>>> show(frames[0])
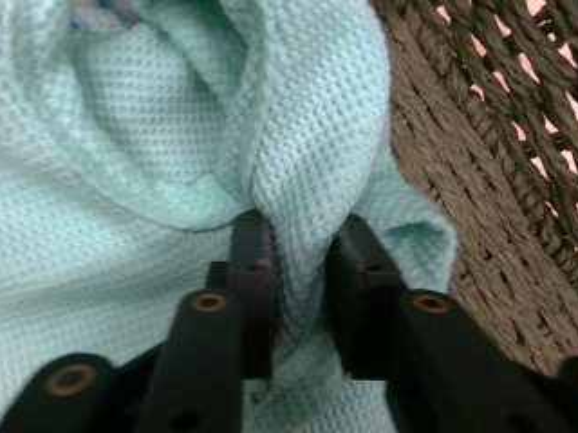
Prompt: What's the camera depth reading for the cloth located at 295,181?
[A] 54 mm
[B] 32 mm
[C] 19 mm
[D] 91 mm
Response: D

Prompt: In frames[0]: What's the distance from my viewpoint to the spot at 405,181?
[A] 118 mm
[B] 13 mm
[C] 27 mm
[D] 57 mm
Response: A

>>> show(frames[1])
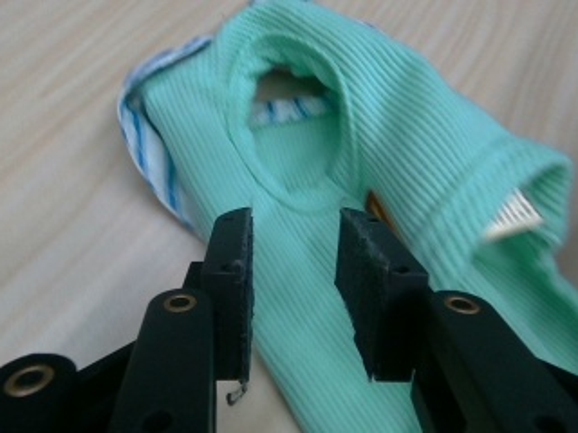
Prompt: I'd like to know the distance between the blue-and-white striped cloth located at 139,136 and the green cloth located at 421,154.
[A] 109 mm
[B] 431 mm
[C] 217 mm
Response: A

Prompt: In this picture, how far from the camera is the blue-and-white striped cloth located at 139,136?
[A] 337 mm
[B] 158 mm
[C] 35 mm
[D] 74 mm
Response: B

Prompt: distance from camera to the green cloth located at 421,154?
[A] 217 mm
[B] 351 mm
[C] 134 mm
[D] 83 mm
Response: C

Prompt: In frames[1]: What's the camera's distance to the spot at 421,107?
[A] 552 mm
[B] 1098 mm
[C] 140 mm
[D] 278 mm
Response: C

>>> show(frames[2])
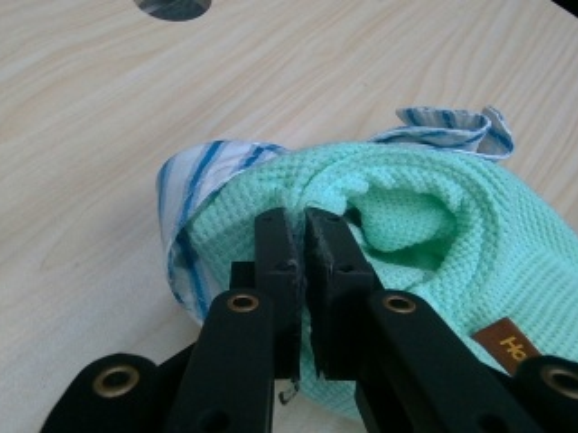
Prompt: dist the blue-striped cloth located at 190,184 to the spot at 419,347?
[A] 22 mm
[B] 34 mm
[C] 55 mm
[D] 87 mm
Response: D

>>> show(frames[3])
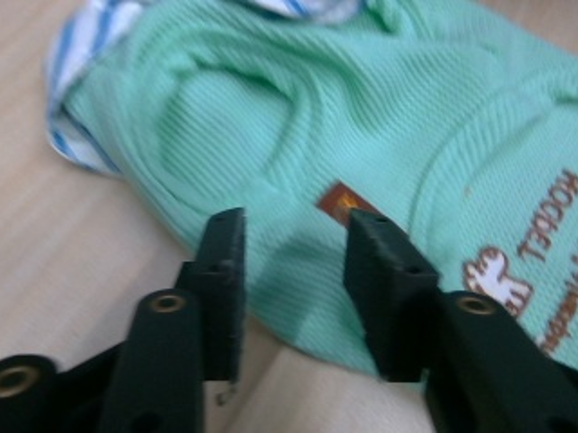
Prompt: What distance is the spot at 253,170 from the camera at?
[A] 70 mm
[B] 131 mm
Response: B

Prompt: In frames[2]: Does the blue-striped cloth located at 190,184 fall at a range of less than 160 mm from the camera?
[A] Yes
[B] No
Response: A

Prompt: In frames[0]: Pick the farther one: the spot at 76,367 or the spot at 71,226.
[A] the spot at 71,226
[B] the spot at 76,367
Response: A

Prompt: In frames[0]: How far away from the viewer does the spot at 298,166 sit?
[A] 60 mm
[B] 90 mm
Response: B

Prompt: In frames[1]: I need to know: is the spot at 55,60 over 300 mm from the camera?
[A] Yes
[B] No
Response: B

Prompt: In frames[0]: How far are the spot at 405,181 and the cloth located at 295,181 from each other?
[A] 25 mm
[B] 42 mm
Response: B

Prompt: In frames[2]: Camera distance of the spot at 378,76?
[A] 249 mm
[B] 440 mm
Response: A

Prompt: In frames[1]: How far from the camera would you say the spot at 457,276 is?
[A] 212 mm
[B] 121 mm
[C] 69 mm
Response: B

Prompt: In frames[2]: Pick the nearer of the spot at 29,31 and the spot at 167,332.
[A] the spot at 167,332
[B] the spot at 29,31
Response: A

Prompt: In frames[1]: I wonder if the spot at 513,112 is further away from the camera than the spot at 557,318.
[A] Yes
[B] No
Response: A

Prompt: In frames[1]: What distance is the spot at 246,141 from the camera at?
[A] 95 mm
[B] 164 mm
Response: B

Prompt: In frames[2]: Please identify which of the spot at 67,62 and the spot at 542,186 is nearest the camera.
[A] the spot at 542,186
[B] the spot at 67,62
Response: B

